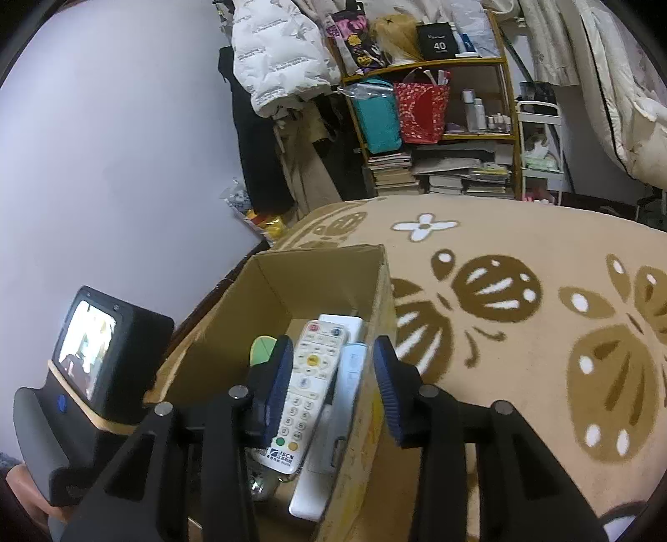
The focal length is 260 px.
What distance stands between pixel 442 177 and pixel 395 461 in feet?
3.621

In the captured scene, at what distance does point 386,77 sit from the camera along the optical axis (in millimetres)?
812

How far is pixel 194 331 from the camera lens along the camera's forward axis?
1.346 feet

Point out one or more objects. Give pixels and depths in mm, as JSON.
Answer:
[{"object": "remote", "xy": [308, 387], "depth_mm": 205}, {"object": "box", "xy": [316, 271], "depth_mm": 265}, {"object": "cluttered shelf", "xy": [438, 104], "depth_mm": 740}]

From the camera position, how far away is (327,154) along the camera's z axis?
110.5cm

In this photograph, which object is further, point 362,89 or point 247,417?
point 362,89

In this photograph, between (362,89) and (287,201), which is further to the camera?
(287,201)

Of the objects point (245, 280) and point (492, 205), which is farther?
point (492, 205)

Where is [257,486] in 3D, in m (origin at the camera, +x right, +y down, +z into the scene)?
(-0.065, 0.179, 0.158)

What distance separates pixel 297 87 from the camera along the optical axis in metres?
0.661

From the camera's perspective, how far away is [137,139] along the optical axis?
72.8 cm

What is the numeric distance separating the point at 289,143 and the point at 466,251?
927 mm

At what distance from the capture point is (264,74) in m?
0.634

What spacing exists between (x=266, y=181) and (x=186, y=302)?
0.672 meters

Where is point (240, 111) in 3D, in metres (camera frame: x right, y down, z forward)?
(-0.396, -0.703, 0.883)

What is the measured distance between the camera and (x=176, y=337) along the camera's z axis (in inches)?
39.85

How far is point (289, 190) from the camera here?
112.3 centimetres

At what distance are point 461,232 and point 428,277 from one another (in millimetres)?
116
